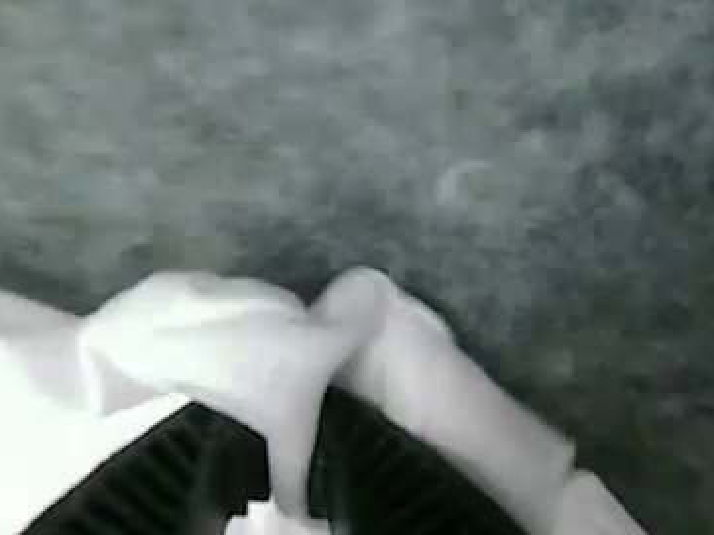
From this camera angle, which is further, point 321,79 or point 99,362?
point 99,362

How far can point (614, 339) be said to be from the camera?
4.59 inches

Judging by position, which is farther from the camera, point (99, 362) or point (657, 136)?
point (99, 362)

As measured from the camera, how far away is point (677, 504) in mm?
134

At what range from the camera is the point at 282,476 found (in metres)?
0.128

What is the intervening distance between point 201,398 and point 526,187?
5.6 cm

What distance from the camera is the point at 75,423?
137 mm

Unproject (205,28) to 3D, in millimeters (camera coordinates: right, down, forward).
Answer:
(-17, -27, 100)

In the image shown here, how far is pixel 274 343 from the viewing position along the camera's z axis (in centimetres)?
12.4

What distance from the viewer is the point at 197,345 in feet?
0.417

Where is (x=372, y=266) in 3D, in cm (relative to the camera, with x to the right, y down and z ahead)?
(0.2, 0.0, 11.8)

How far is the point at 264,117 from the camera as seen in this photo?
4.16 inches

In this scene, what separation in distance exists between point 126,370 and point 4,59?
4.8 cm

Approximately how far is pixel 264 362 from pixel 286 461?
0.050 feet

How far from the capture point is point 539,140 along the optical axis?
10.0 cm

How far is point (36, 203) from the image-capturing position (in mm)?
123

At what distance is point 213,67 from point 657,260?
0.186ft

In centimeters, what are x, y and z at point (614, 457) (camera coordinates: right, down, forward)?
(3.7, 2.7, 12.9)

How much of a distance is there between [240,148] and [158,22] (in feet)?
0.058

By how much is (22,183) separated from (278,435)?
0.050m

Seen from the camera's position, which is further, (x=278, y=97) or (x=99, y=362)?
(x=99, y=362)
